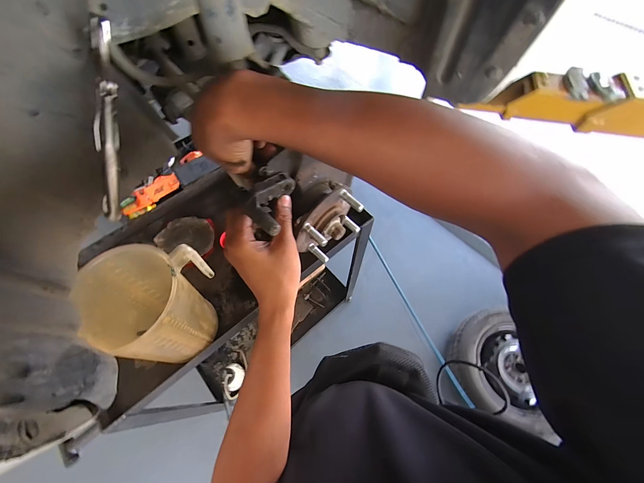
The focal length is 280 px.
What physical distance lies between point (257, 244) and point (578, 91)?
30.22 inches

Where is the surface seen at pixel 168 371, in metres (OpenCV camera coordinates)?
(-0.378, 0.320, 0.691)

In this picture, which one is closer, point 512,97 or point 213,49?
point 213,49

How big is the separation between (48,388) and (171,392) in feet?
3.71

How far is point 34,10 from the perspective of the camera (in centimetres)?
27.5

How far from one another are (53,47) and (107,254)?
1.157ft

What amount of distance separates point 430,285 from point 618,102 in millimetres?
998

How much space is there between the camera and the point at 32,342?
30.0 centimetres

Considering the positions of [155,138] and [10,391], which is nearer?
[10,391]

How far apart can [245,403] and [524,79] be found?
34.08 inches

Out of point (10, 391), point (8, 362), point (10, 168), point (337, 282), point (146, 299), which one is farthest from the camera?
point (337, 282)

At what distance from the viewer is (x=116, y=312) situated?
59.1 cm

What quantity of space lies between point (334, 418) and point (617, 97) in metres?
0.85

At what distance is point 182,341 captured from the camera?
564mm

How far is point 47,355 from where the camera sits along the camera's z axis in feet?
0.98

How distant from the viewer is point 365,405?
0.37 m

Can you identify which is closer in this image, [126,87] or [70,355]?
[70,355]

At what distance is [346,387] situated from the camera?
441mm

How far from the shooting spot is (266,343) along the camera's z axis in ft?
1.09

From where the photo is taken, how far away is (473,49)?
43.5cm

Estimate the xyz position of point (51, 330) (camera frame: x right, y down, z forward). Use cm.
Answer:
(-31.7, 10.5, 32.9)

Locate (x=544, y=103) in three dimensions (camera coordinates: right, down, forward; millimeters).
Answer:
(507, -315, 641)

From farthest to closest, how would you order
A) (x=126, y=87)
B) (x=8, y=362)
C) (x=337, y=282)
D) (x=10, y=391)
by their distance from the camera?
(x=337, y=282) → (x=126, y=87) → (x=8, y=362) → (x=10, y=391)
